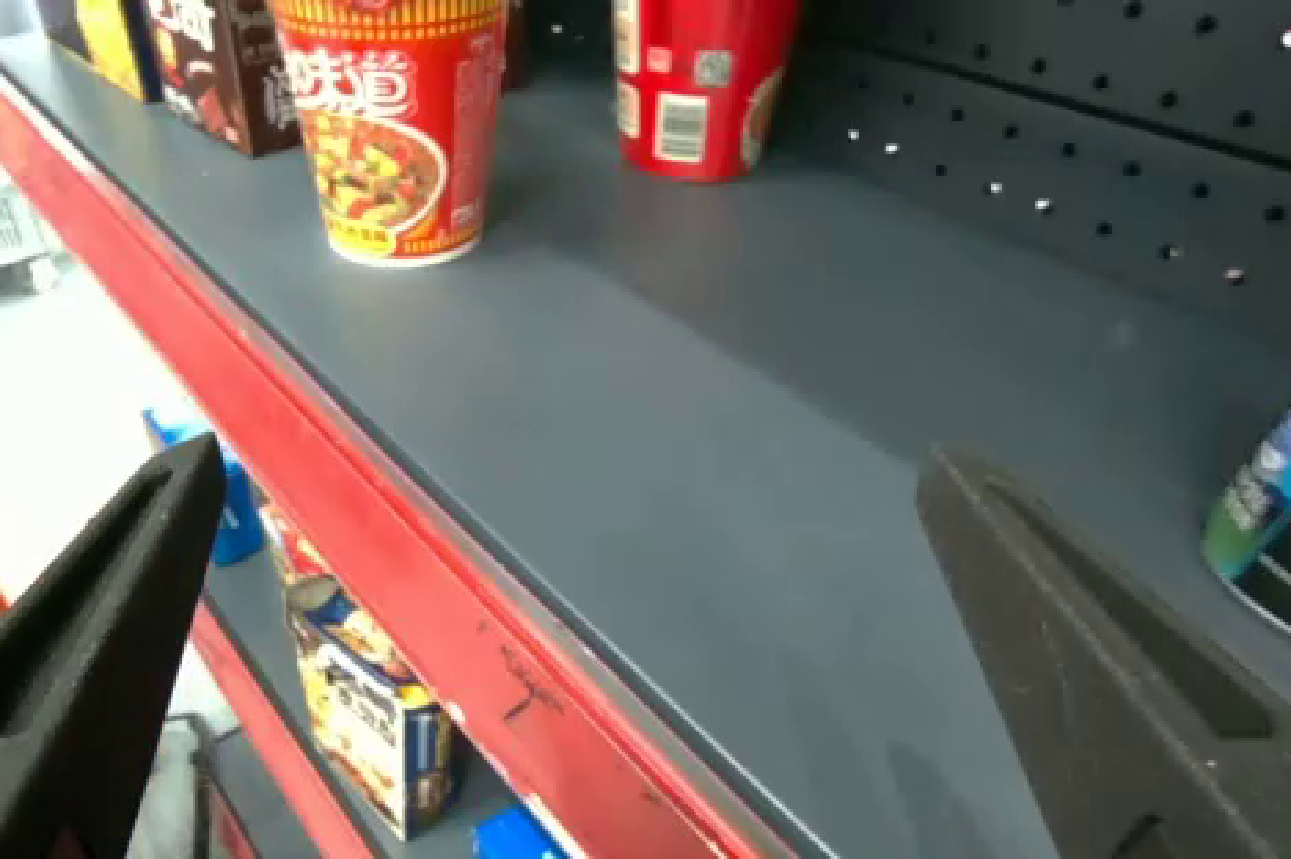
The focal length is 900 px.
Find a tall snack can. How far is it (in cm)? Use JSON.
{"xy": [392, 59], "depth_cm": 33.6}
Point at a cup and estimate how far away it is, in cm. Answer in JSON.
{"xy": [703, 50], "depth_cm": 42.3}
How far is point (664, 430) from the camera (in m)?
0.314
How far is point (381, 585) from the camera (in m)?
0.308
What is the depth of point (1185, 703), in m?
0.082
